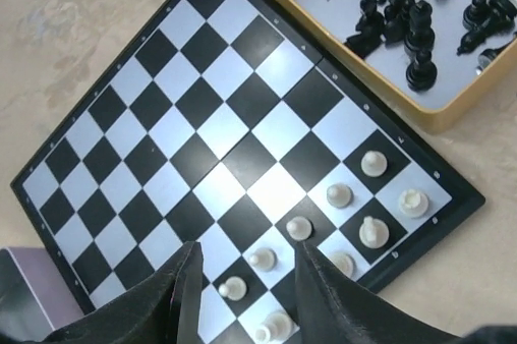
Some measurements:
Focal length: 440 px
the white pawn at pixel (375, 162) side relative to gripper (left/right): right
required lateral move for the board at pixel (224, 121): left
camera-to-white pawn at pixel (375, 162) distance (centimeters): 27.7
